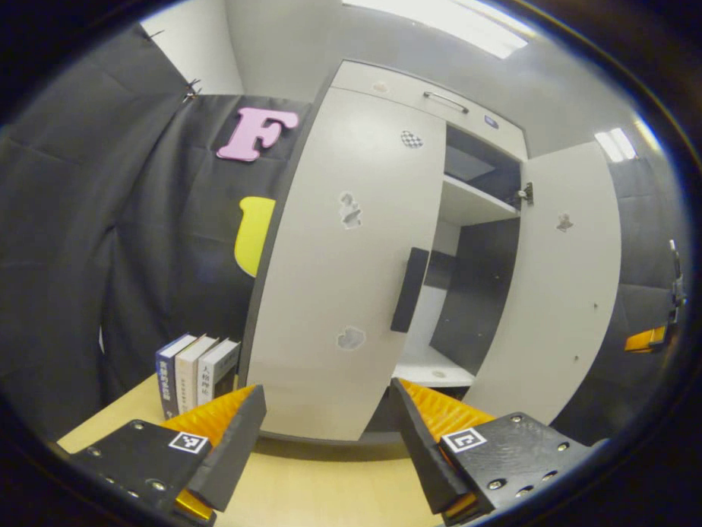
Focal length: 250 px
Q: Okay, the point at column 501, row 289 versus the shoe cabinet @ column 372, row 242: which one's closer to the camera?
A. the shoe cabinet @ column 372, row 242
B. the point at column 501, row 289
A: A.
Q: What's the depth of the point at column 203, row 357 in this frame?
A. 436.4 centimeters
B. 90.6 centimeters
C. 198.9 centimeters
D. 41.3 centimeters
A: D.
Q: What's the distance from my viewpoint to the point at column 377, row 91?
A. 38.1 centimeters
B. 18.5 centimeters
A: A.
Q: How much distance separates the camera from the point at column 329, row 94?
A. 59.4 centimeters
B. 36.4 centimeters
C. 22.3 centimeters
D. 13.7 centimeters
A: B.
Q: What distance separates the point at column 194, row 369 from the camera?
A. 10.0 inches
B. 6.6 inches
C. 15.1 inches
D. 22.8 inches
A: C.
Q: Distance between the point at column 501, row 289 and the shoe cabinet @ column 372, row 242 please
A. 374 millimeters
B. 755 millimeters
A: A.
